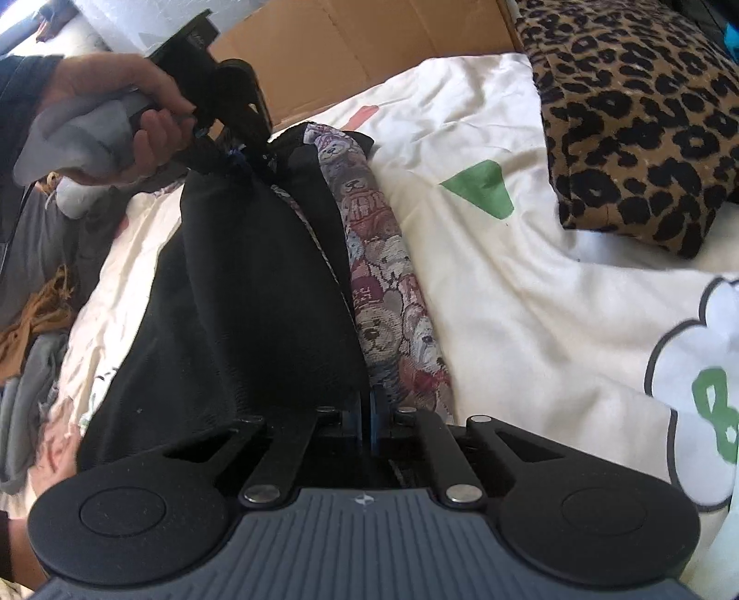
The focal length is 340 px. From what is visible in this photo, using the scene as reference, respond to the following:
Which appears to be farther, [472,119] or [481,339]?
[472,119]

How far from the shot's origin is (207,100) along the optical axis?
21.0 cm

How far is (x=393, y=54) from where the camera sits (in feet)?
1.286

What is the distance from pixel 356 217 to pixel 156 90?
170 millimetres

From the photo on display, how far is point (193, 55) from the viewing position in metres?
0.176

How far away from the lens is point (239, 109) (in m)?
0.233

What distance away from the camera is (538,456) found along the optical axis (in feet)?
0.232

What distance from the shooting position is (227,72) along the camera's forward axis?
201 millimetres

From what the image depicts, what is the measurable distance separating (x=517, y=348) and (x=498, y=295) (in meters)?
0.030

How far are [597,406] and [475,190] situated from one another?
15.5 cm

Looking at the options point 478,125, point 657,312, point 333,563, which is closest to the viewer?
point 333,563

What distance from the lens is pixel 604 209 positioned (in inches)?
4.94

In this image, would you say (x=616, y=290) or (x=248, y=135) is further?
(x=248, y=135)

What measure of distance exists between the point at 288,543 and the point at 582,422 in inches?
4.66

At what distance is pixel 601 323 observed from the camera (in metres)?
0.129

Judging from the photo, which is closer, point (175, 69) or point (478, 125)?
point (175, 69)

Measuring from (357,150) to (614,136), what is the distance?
209 millimetres

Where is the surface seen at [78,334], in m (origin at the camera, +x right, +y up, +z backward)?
(-0.546, -0.039, -0.479)

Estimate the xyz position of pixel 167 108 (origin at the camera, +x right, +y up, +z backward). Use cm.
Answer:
(-13.4, 13.8, -17.2)

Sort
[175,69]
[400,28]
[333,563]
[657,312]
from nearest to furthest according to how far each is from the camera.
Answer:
[333,563] < [657,312] < [175,69] < [400,28]

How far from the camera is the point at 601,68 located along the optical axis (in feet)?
0.439

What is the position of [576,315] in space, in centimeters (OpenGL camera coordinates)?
(9.6, -0.1, -13.6)

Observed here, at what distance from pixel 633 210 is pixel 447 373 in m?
0.121
